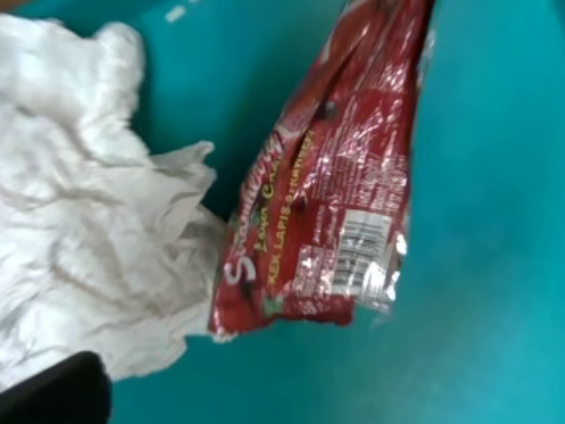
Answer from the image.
Operator: find the forward offset of the teal tray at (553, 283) from the fingertips along the gripper's axis
Robot: 9.6 cm
Operator: Would a move to the left bring the gripper in line with the teal tray? Answer yes or no.
Robot: no
